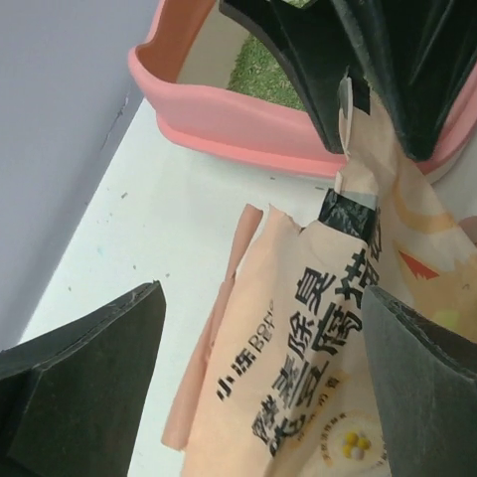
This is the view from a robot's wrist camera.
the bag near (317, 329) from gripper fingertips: 0.07 m
